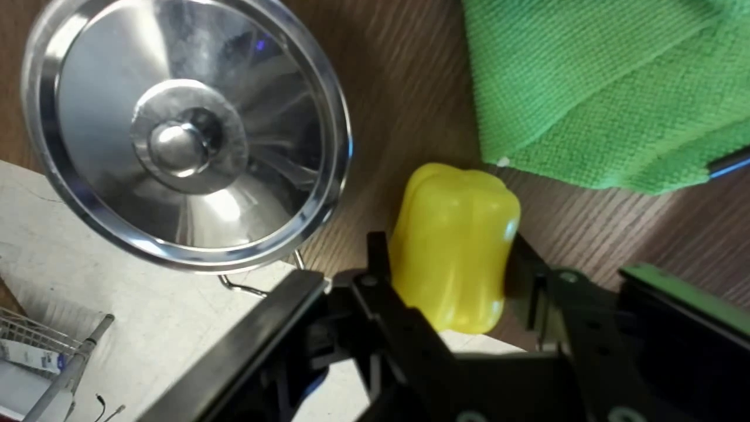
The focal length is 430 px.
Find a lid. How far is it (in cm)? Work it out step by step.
Location: (187, 58)
Edge pixels: (31, 137), (351, 137)
Span in the image = 351 - 31 = 320 px
Real span ≈ 9.7 cm
Depth = focal length · real span / span in the image = 430 · 9.7 / 320 = 13.0 cm
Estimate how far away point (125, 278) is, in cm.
108.6
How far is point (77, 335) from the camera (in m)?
1.199
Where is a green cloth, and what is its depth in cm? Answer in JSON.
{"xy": [586, 88], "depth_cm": 13.7}
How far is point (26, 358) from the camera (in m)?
1.080
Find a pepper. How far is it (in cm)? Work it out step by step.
Location: (454, 246)
Edge pixels: (390, 238), (507, 259)
Span in the image = √((507 - 390)² + (259 - 238)²) = 119 px
Real span ≈ 4.2 cm
Depth = focal length · real span / span in the image = 430 · 4.2 / 119 = 15.2 cm
